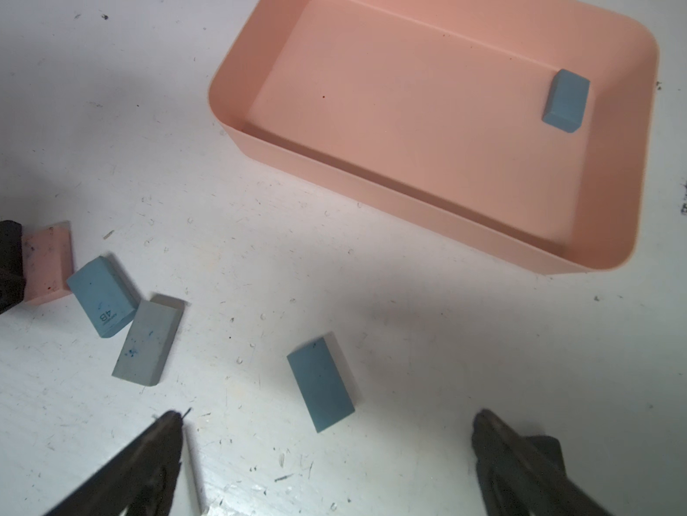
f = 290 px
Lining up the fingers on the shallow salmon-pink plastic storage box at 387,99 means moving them 4.5 centimeters right and 9.0 centimeters up.
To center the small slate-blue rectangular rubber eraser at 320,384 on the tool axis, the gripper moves 0.6 centimeters left and 5.2 centimeters down.
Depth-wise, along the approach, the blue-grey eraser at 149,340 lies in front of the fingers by 7.6 centimeters.
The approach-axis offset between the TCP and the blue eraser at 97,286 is 9.6 centimeters.
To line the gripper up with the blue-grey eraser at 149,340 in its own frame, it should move 11.0 centimeters left and 3.3 centimeters down.
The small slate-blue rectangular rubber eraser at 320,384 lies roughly 8.1 centimeters from the fingertips.
